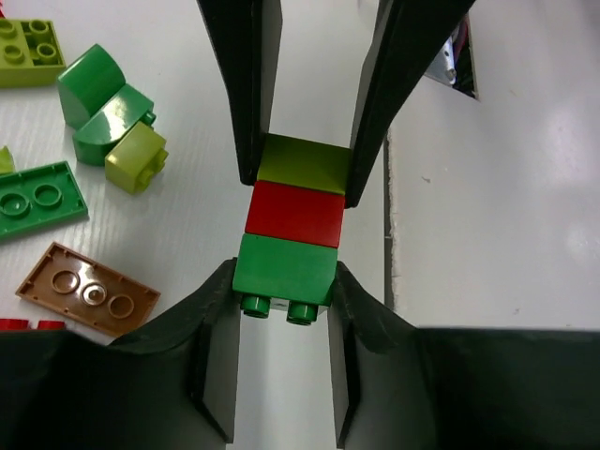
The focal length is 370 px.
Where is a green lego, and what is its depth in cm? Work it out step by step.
Pixel: (136, 159)
Edge pixels: (116, 184), (157, 134)
Size in pixels = sqrt((157 - 116)**2 + (184 - 134)**2) = 65 px
Physical size ~ 4.0 cm
Distance from the camera = focal length * physical size / size in pixels = 370 * 4.0 / 65 = 22.8 cm
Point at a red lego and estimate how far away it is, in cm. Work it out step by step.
Pixel: (291, 213)
Edge pixels: (251, 206), (341, 221)
Size in pixels = sqrt((341 - 251)**2 + (221 - 206)**2) = 91 px
Physical size ~ 3.1 cm
Distance from the camera = focal length * physical size / size in pixels = 370 * 3.1 / 91 = 12.6 cm
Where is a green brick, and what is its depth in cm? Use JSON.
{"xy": [292, 161], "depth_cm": 13.0}
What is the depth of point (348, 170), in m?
0.131
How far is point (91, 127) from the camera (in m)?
0.203
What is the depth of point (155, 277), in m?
0.226
